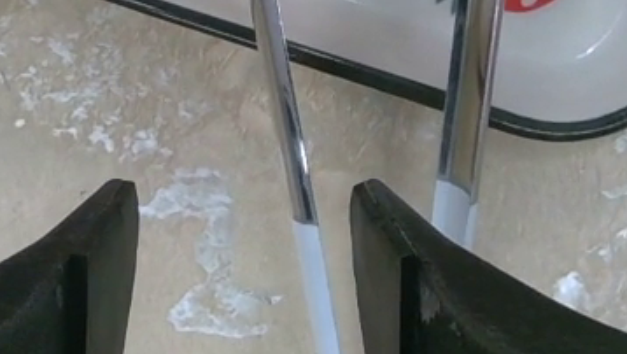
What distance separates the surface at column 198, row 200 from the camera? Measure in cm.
24.6 centimeters.
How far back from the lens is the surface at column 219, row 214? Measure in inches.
9.7 inches.
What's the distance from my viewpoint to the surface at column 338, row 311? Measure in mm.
253 millimeters.
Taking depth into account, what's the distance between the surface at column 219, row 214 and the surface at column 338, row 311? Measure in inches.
2.0 inches.
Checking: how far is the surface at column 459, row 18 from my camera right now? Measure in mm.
228 millimeters.
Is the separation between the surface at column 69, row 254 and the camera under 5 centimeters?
No.
